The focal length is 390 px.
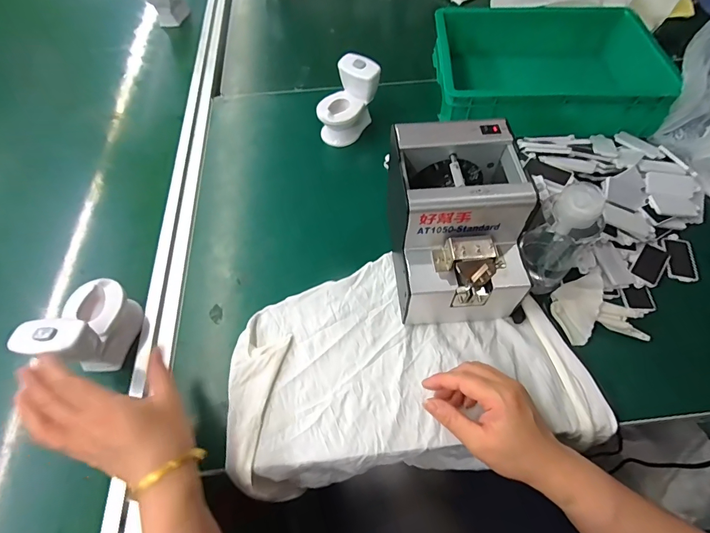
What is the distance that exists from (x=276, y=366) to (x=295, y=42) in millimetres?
675

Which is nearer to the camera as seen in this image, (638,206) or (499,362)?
(499,362)

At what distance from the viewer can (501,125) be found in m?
0.417

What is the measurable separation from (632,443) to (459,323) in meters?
0.673

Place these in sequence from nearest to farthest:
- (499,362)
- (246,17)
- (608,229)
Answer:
1. (499,362)
2. (608,229)
3. (246,17)

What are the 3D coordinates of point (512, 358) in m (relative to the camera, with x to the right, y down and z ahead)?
(0.173, 0.101, 0.424)

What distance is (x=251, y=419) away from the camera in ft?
1.291

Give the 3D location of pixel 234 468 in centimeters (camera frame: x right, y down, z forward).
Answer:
(-11.7, 19.6, 37.5)

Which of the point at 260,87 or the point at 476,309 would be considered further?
the point at 260,87

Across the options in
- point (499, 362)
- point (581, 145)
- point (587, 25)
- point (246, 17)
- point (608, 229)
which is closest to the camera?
point (499, 362)

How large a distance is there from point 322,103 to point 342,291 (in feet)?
1.000

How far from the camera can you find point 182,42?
841 mm

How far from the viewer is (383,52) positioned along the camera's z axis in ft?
2.603

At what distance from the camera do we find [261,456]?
0.380 m

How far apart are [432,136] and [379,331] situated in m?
0.224

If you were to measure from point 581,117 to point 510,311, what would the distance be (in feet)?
1.128

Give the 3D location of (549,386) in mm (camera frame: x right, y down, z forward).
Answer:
(205, 126, 406)

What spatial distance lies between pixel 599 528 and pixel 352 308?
0.303 meters

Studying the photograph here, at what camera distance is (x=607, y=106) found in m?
0.553

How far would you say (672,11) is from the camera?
29.91 inches

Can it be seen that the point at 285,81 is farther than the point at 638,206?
Yes

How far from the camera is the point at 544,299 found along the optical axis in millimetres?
464

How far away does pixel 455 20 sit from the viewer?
690mm
